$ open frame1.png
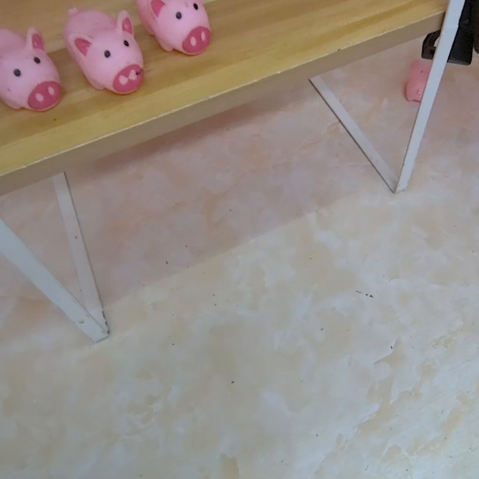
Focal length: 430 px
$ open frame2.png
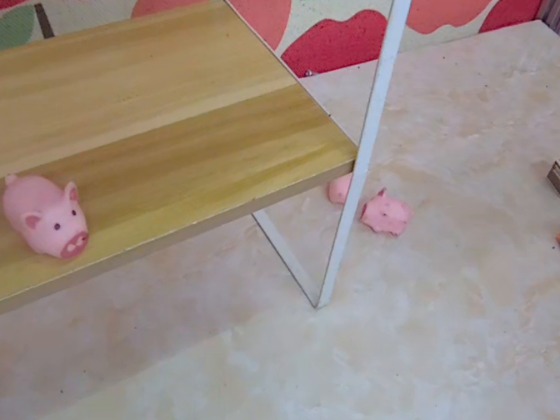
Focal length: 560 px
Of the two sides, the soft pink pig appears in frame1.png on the left.
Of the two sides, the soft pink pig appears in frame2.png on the left.
